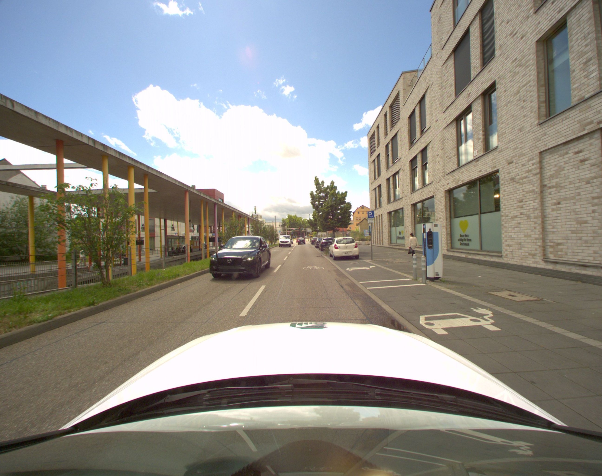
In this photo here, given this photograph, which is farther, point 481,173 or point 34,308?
point 481,173

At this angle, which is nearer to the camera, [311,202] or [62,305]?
[62,305]

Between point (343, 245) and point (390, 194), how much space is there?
37.5ft

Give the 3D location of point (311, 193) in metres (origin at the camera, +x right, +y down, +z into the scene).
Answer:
(0.58, -3.79, 19.93)

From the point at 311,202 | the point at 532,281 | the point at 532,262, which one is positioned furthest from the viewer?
the point at 311,202

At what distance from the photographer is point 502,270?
8.16 m

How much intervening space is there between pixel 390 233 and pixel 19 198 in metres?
47.3

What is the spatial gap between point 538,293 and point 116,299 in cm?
966

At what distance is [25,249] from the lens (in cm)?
3015

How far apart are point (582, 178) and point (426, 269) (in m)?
4.33

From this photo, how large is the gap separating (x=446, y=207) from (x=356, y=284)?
28.2 feet

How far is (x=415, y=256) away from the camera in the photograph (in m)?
7.46

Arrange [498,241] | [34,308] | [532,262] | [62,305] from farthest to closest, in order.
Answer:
[498,241] → [532,262] → [62,305] → [34,308]

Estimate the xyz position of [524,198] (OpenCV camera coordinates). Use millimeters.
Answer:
(7250, -1243, 7444)

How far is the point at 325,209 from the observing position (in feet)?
63.1

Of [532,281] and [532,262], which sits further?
[532,262]

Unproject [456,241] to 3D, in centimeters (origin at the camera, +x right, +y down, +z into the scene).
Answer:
(805, 27, 1201)

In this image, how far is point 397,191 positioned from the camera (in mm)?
21285

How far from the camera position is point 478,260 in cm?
989

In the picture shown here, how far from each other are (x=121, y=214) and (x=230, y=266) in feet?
12.0

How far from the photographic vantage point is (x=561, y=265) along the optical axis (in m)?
6.34

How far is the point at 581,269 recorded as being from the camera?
5.83m

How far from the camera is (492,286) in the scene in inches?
235
